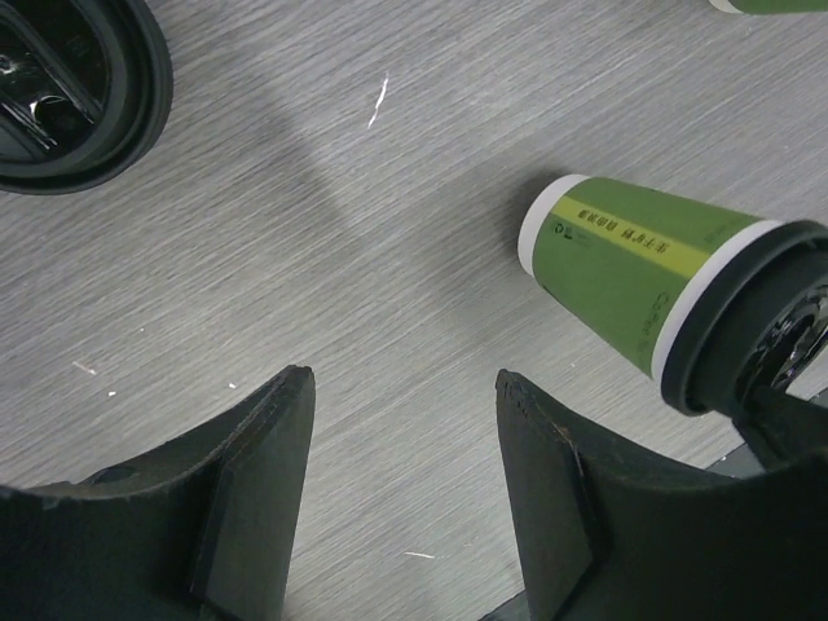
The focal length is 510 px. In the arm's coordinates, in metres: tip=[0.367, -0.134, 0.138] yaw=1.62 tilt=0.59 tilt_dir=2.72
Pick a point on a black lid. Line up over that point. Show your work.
Black lid: at (84, 64)
Where the gripper would land: (335, 269)
Gap right in the image ≈ -0.085 m
Gap up in the image ≈ 0.087 m
Image right, in the arm's axes = (cos(yaw), sin(yaw)) = (cos(1.62), sin(1.62)) = (-0.049, 0.999)
Image up, in the arm's axes = (-sin(yaw), cos(yaw)) = (-0.999, -0.049)
Move = gap right * image right + gap up * image up = -0.085 * (-0.049, 0.999) + 0.087 * (-0.999, -0.049) = (-0.083, -0.089) m
Target = tip + move = (0.367, -0.134) + (-0.083, -0.089) = (0.284, -0.223) m
Length of the move = sqrt((-0.083)^2 + (-0.089)^2) = 0.122 m
Lined up already (within 0.02 m)? 0.122 >= 0.02, so no
